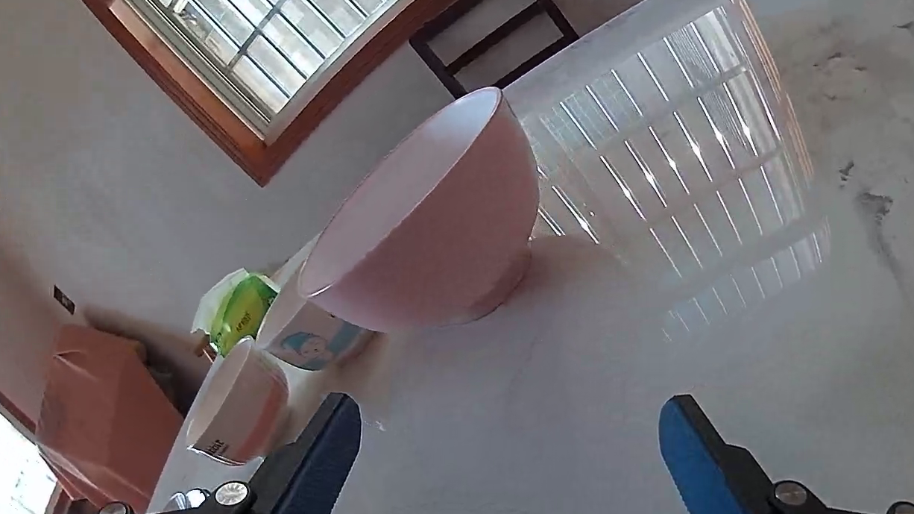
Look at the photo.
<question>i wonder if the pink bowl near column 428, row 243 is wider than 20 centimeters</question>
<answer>No</answer>
